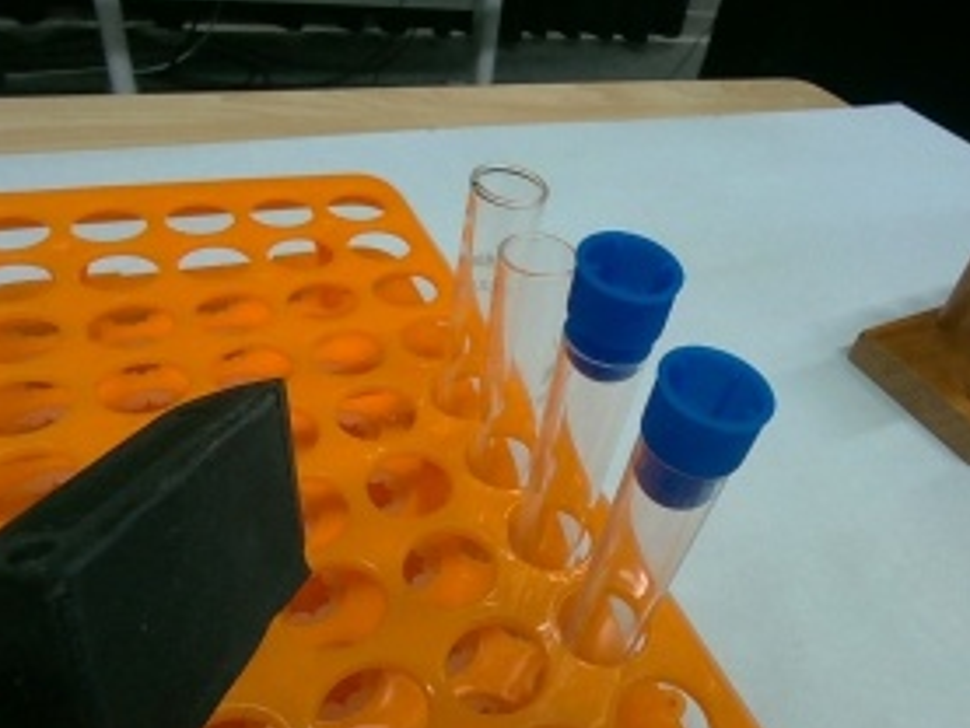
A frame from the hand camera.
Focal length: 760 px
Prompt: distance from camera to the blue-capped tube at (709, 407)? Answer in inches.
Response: I'd say 4.0 in.

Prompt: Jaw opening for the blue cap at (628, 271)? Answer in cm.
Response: Somewhere near 1.4 cm.

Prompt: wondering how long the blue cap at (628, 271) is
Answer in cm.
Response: It's 2.0 cm long.

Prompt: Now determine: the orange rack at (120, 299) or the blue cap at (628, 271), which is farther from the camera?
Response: The orange rack is the farther one.

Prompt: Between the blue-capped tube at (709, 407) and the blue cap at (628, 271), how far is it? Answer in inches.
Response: Estimated: 1.0 in.

